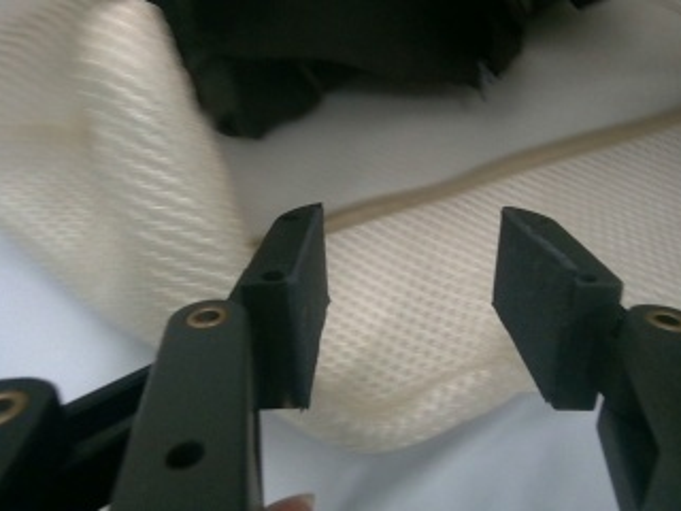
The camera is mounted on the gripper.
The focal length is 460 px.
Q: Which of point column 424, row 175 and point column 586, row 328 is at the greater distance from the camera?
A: Point column 424, row 175
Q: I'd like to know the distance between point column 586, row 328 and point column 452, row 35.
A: 16.7 centimeters
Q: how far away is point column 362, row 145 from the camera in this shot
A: 19.6 centimeters
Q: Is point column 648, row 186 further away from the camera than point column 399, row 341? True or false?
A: True
